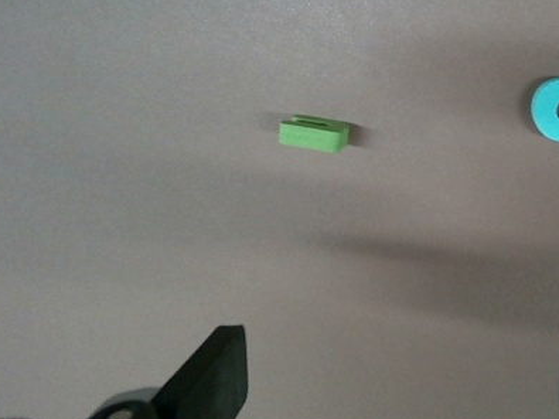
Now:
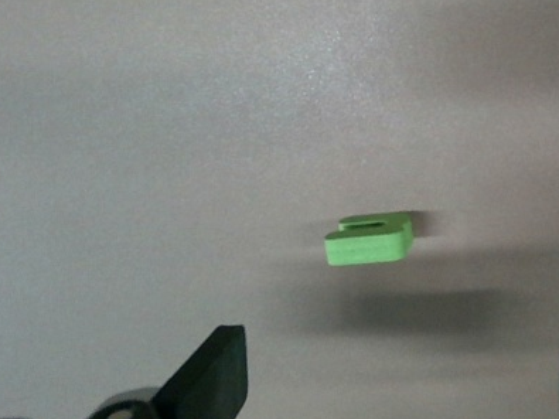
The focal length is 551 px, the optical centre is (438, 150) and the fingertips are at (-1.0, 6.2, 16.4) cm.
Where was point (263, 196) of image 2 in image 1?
[238, 79]
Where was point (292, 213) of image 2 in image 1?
[257, 99]
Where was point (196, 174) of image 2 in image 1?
[186, 47]
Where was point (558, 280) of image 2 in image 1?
[448, 203]
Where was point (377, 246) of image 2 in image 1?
[318, 138]
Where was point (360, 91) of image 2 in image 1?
[337, 20]
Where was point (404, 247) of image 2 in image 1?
[339, 144]
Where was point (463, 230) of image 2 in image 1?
[386, 147]
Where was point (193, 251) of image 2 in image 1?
[167, 108]
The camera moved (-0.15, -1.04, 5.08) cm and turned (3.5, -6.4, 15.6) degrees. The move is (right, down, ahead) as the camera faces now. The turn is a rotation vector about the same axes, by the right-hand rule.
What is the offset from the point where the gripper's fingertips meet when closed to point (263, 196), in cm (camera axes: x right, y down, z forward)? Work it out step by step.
In image 1: (238, 79)
Lens distortion: small
Without the rotation = (238, 79) rotated by (-3.5, 6.4, -15.6) degrees = (298, 160)
Shift in y = 160 - 196 = -36 px
Pixels from centre = 160 - 150 = 10 px
Depth = (focal length · move down - pixels from centre · move ahead) / shift = (551 · (-1.04) - 10 · 5.08) / (-36) = (-573.04 - 50.8) / (-36) = -623.84 / (-36) = 17.3 cm
Right of the camera = (x - centre x) · depth / focal length = (263 - 438) · 17.3 / 551 = -5.5 cm
Down from the camera = (y - centre y) · depth / focal length = (196 - 150) · 17.3 / 551 = 1.4 cm
From the fingertips = (right, down, depth) - fingertips = (-5.5, 1.4, 17.3) - (-1.0, 6.2, 16.4) = (-4.5, -4.8, 0.9) cm
Is that point where the fingertips would close? no
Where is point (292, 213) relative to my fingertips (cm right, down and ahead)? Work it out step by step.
In image 1: (257, 99)
Lens distortion: small
Without the rotation = (257, 99) rotated by (-3.5, 6.4, -15.6) degrees = (320, 174)
Shift in y = 174 - 213 = -39 px
Pixels from centre = 174 - 150 = 24 px
Depth = (focal length · move down - pixels from centre · move ahead) / shift = (551 · (-1.04) - 24 · 5.08) / (-39) = (-573.04 - 121.92) / (-39) = -694.96 / (-39) = 17.8 cm
Right of the camera = (x - centre x) · depth / focal length = (292 - 438) · 17.8 / 551 = -4.7 cm
Down from the camera = (y - centre y) · depth / focal length = (213 - 150) · 17.8 / 551 = 2.0 cm
From the fingertips = (right, down, depth) - fingertips = (-4.7, 2.0, 17.8) - (-1.0, 6.2, 16.4) = (-3.7, -4.2, 1.4) cm
Is that point where the fingertips would close? no
